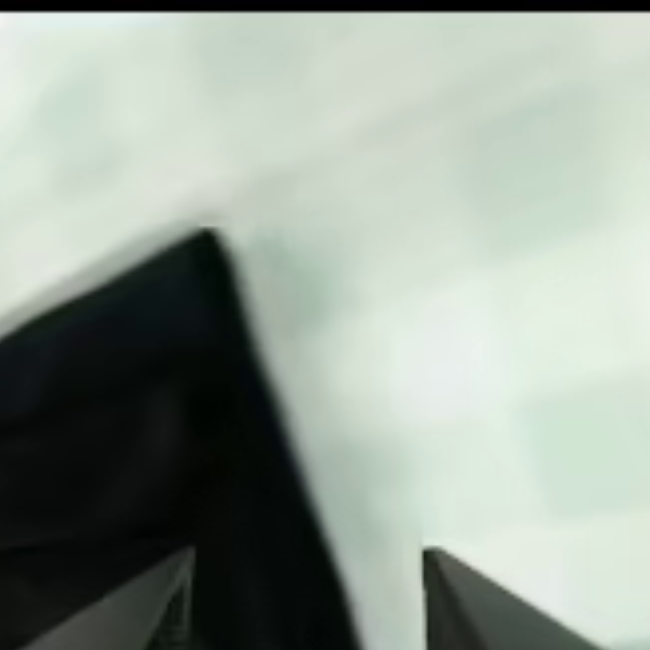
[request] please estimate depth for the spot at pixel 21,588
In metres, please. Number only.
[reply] 0.41
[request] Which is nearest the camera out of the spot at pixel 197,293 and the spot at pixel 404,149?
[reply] spot at pixel 404,149
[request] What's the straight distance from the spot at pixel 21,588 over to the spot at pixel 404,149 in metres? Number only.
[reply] 0.27
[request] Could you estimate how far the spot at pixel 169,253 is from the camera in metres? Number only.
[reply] 0.33
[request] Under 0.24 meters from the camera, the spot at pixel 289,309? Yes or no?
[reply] no
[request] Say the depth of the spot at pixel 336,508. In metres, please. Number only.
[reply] 0.31
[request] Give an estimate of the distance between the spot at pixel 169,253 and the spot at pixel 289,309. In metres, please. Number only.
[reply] 0.05
